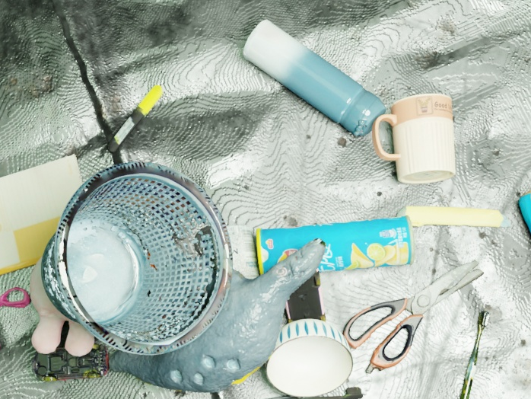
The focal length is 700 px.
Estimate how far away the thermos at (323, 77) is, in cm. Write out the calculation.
Edge pixels: (249, 34), (373, 122)
Physical span across the view ≈ 21.9 cm
Span in pixels = √((373 − 249)² + (122 − 34)²) = 152 px
Distance from the camera = focal length × physical span ÷ span in pixels = 700 × 21.9 ÷ 152 = 100.9 cm
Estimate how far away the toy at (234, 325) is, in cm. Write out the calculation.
Edge pixels: (114, 370), (320, 240)
Physical span across the view ≈ 31.8 cm
Span in pixels = √((320 − 114)² + (370 − 240)²) = 244 px
Distance from the camera = focal length × physical span ÷ span in pixels = 700 × 31.8 ÷ 244 = 91.2 cm
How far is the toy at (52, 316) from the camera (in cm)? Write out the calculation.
Edge pixels: (31, 272), (88, 353)
Physical span across the view ≈ 14.0 cm
Span in pixels = √((88 − 31)² + (353 − 272)²) = 99 px
Distance from the camera = focal length × physical span ÷ span in pixels = 700 × 14.0 ÷ 99 = 99.0 cm
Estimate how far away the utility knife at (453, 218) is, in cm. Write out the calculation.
Edge pixels: (399, 215), (504, 216)
Physical span across the view ≈ 14.8 cm
Span in pixels = √((504 − 399)² + (216 − 215)²) = 105 px
Distance from the camera = focal length × physical span ÷ span in pixels = 700 × 14.8 ÷ 105 = 98.7 cm
